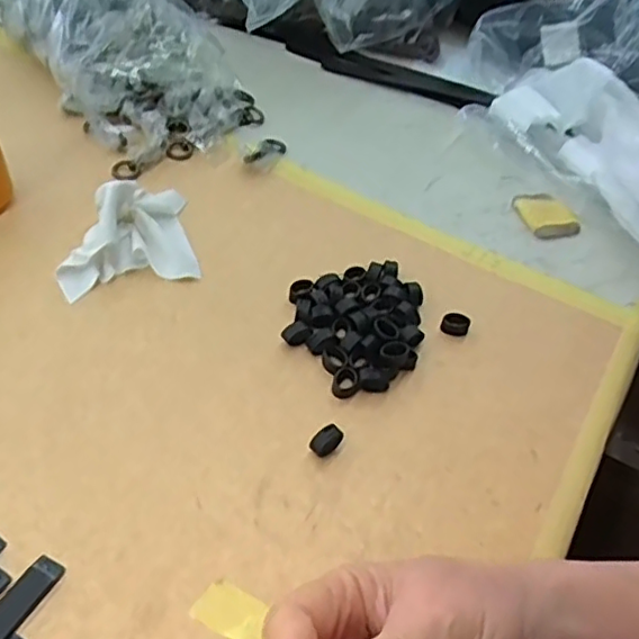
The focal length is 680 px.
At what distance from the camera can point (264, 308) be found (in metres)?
0.498

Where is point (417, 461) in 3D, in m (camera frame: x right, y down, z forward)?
(0.061, 0.088, 0.418)

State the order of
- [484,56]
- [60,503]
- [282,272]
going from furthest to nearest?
[484,56] → [282,272] → [60,503]

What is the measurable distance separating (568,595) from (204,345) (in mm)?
274

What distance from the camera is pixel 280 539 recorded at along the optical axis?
14.61 inches

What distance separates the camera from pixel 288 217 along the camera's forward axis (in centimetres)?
57.5

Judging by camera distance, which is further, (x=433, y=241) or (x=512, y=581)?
(x=433, y=241)

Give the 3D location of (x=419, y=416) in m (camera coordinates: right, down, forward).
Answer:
(0.065, 0.064, 0.442)

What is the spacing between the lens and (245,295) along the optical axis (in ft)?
1.656

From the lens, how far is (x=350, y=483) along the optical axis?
0.401 m

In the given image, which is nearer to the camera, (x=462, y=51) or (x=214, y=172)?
(x=214, y=172)

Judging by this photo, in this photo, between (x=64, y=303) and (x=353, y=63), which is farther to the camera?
(x=353, y=63)

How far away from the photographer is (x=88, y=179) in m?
0.586

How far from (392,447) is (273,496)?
8.2 centimetres

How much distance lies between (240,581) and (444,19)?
72.5 cm

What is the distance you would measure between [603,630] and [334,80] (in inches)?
24.98

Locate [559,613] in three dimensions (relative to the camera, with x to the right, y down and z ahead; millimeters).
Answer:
(102, 125, 287)

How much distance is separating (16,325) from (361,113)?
1.444 ft

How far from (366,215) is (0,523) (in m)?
0.365

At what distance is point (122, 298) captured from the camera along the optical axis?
1.607 feet

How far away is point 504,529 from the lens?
15.13 inches

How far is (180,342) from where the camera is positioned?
0.465 meters

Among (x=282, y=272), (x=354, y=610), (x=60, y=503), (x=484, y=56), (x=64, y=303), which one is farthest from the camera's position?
(x=484, y=56)
